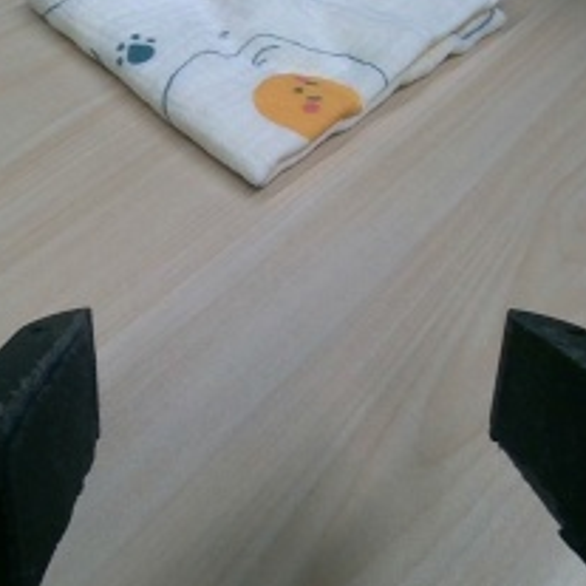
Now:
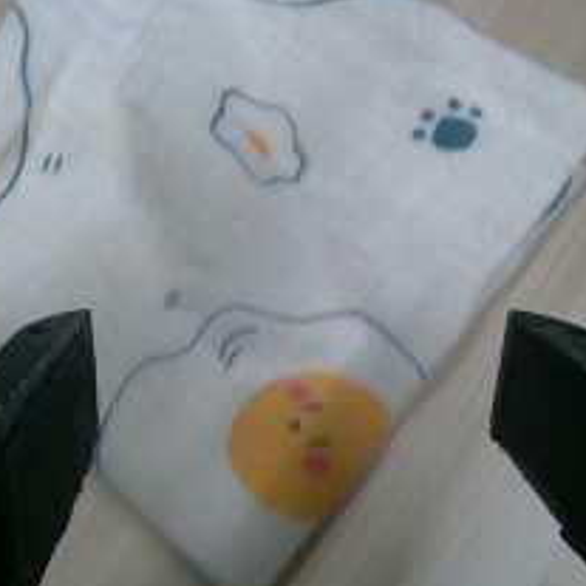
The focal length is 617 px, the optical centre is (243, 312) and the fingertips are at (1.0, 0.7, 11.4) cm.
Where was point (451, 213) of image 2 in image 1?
[410, 11]
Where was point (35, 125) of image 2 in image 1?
out of view
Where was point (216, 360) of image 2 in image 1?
[250, 64]
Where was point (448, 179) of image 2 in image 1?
out of view
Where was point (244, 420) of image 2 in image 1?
[266, 85]
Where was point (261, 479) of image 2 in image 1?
[274, 109]
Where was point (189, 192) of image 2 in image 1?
out of view
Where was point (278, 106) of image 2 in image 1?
out of view
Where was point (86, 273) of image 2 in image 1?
[170, 17]
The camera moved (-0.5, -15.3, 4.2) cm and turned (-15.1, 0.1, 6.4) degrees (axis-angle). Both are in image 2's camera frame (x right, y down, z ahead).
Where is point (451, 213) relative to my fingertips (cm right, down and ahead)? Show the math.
Match in image 1: (410, 11)
Lens distortion: small
Without the rotation = (410, 11) rotated by (15.1, -0.1, -6.4) degrees = (390, -248)
Disparity in y = -248 − 213 = -461 px
Pixels from centre = -248 − 312 = -560 px
Depth = (focal length × move down − pixels from centre × move ahead) ÷ disparity = (617 × (-15.3) − (-560) × 4.2) ÷ (-461) = (-9440.1 − (-2352)) ÷ (-461) = -7088.1 ÷ (-461) = 15.4 cm
Right of the camera = (x − centre x) × depth ÷ focal length = (451 − 243) × 15.4 ÷ 617 = 5.2 cm
Down from the camera = (y − centre y) × depth ÷ focal length = (213 − 312) × 15.4 ÷ 617 = -2.5 cm
Offset = (right, down, depth) − fingertips = (5.2, -2.5, 15.4) − (1.0, 0.7, 11.4) = (4.2, -3.2, 4.0) cm
Would closing now pinch that exact spot? no
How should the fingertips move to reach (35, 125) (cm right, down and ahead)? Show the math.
Match in image 1: out of view, so can't triangulate
Depth by eye ≈ 16.5 cm
Right of the camera = (x − centre x) × depth ÷ focal length = (35 − 243) × 16.5 ÷ 617 = -5.6 cm
Down from the camera = (y − centre y) × depth ÷ focal length = (125 − 312) × 16.5 ÷ 617 = -5.0 cm
Offset = (right, down, depth) − fingertips = (-5.6, -5.0, 16.5) − (1.0, 0.7, 11.4) = (-6.6, -5.7, 5.1) cm
Would closing now pinch that exact spot? no
